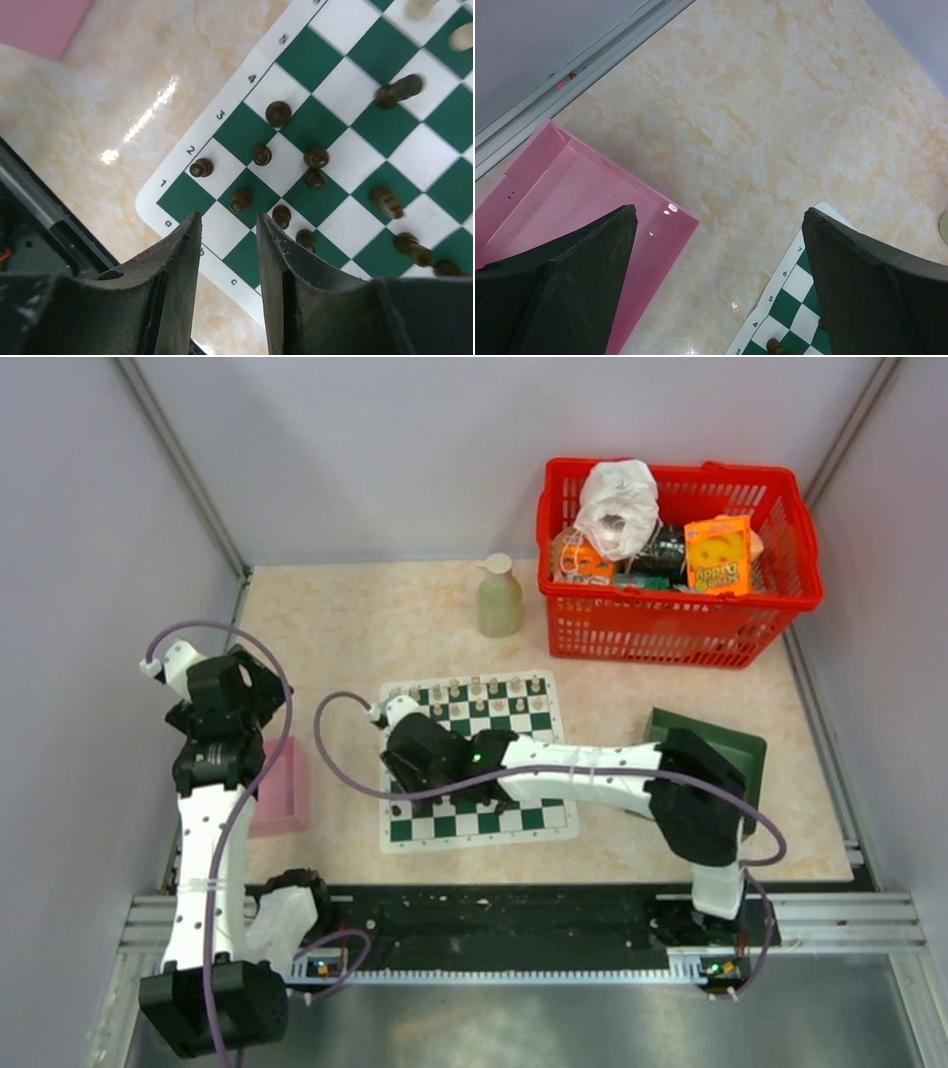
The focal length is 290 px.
Q1. To grab the flat green-white checked board at [334, 70], do I steer left or right? Tell me briefly.
A1. I'm going with right.

Q2. In the approach direction, what's the distance between the fingertips and the flat green-white checked board at [334, 70]? Tell me briefly.
A2. Close to 11.9 centimetres.

